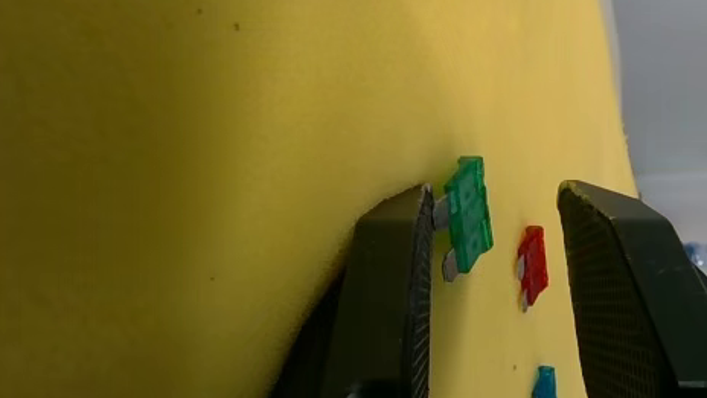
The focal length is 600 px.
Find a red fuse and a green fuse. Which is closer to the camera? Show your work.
Red fuse: at (532, 263), depth ≈ 16.2 cm
Green fuse: at (460, 209), depth ≈ 11.0 cm
Comparison: 11.0 < 16.2
Closer: green fuse
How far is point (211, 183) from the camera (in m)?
0.060
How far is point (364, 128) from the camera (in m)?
0.086
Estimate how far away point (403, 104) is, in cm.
9.8
